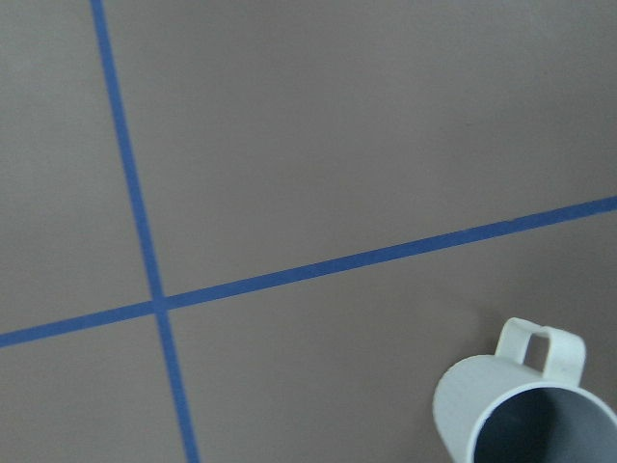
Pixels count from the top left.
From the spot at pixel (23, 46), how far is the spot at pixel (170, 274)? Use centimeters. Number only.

22

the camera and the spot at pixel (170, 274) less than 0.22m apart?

nope

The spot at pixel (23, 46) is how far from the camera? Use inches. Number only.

14

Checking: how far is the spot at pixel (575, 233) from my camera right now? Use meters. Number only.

0.32

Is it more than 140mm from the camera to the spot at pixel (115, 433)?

yep

